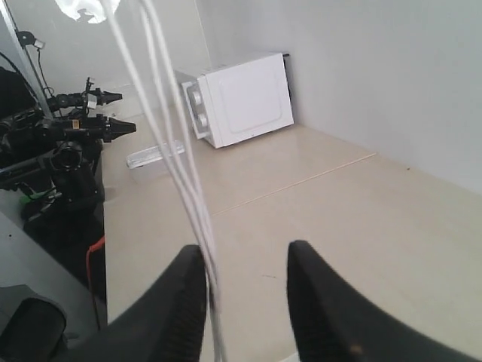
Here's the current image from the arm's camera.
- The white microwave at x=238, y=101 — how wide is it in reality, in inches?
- about 9.5 inches
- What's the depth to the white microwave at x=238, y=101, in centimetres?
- about 117.1 centimetres
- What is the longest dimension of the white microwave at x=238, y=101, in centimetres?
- about 34.6 centimetres
